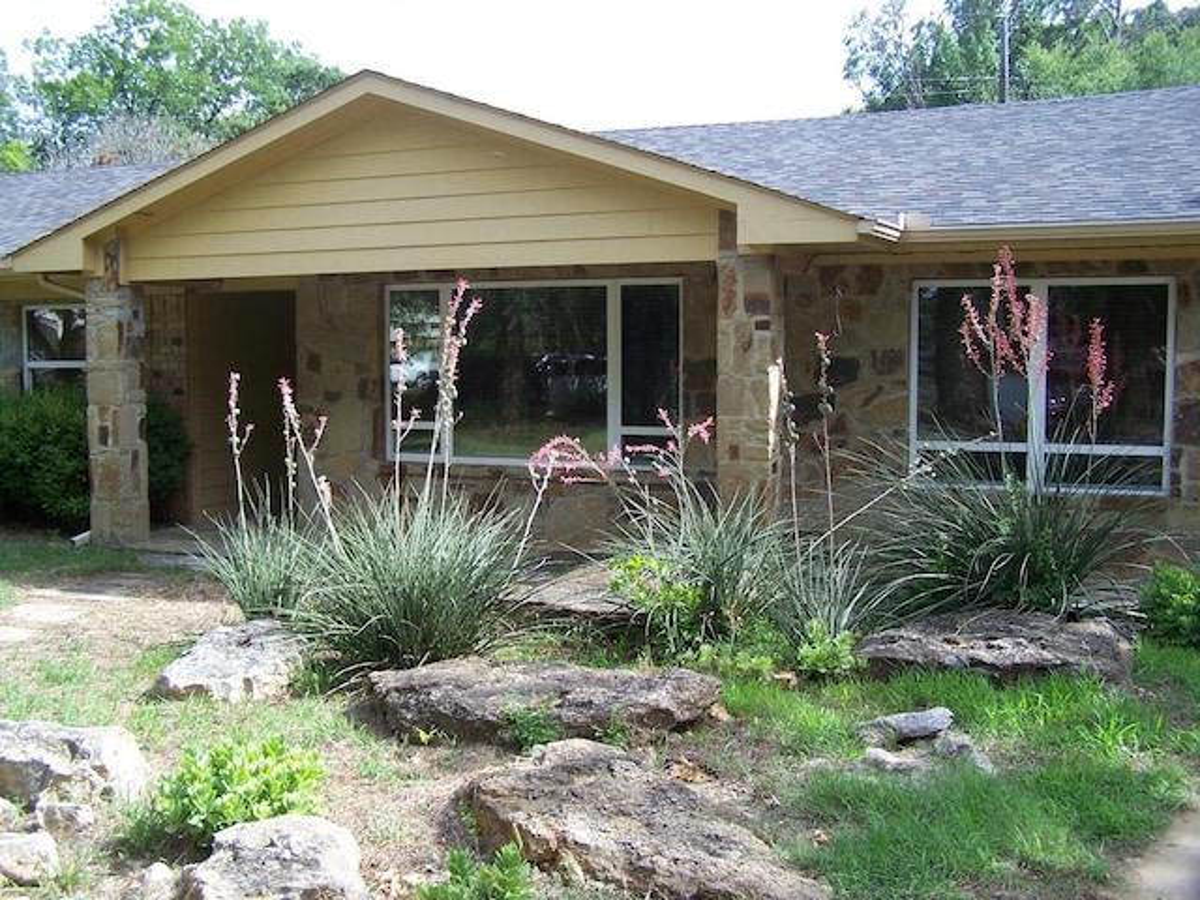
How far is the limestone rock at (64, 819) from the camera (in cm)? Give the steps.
Opposite edges: (36, 817), (95, 817)
Physical size ≈ 20.8 cm
Size in the image = 95 - 36 = 59 px
Focal length ≈ 1290 px
Depth = focal length · physical size / size in the image = 1290 · 20.8 / 59 = 454.8 cm
